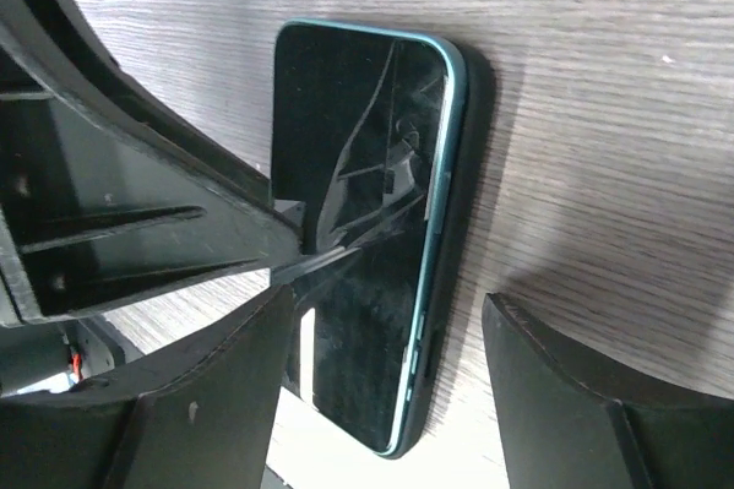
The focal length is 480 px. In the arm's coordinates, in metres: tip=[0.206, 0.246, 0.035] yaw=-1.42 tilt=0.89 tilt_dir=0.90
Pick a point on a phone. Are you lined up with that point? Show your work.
Phone: pixel (369, 112)
Where the gripper would land if lowered vertically: (398, 297)
Offset right in the picture: about -0.010 m
Offset up in the picture: about 0.057 m
Picture right, in the arm's axes = (cos(yaw), sin(yaw)) = (cos(-1.42), sin(-1.42)) = (0.150, -0.989)
Picture up, in the arm's axes = (-sin(yaw), cos(yaw)) = (0.989, 0.150)
Move = offset right * picture right + offset up * picture up = -0.010 * (0.150, -0.989) + 0.057 * (0.989, 0.150) = (0.055, 0.018) m
Goal = tip + move = (0.206, 0.246) + (0.055, 0.018) = (0.261, 0.264) m
Distance to move = sqrt(0.055^2 + 0.018^2) = 0.058 m
Lined up (within 0.02 m)? 0.058 >= 0.02, so no
